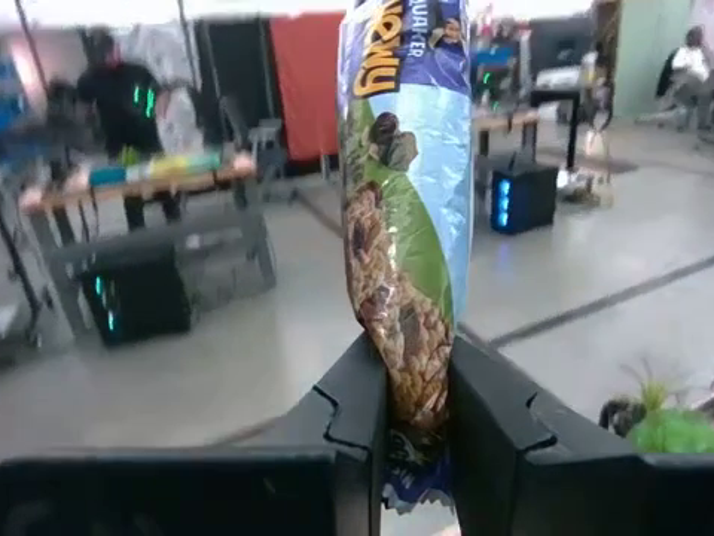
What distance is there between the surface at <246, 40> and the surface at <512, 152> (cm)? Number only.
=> 242.0
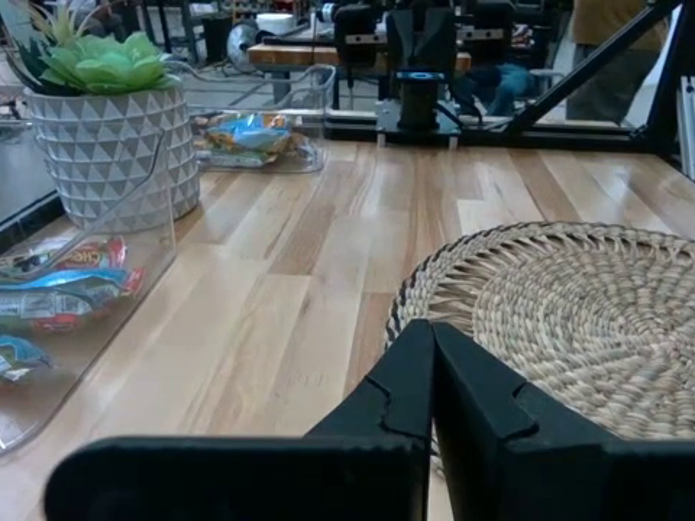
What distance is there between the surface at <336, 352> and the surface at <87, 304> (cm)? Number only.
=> 17.0
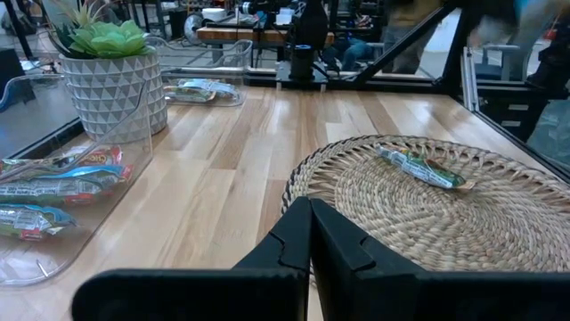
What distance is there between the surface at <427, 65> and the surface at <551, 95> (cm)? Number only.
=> 30.3
